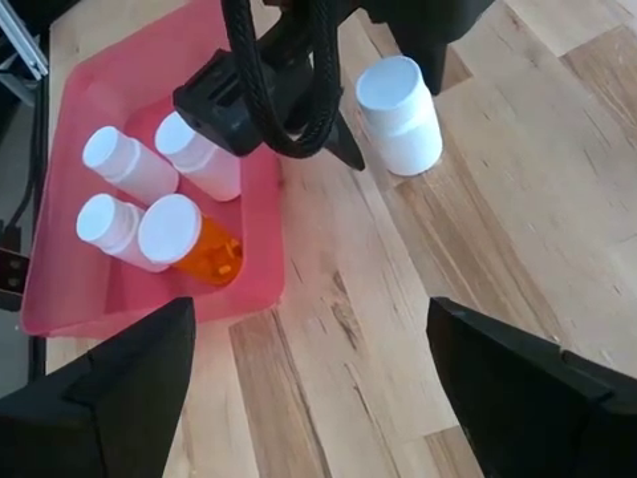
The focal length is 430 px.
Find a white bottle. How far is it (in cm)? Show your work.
Location: (392, 90)
Opposite edges: (367, 127), (432, 105)
Size in the image = sqrt((432 - 367)^2 + (127 - 105)^2) = 69 px
Real size ≈ 3.7 cm
Distance = focal length * real size / size in the image = 430 * 3.7 / 69 = 23.1 cm
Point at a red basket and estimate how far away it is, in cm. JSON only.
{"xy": [90, 294], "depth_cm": 35.4}
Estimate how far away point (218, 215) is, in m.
0.343
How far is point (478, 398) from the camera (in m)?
0.085
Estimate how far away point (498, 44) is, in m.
0.286
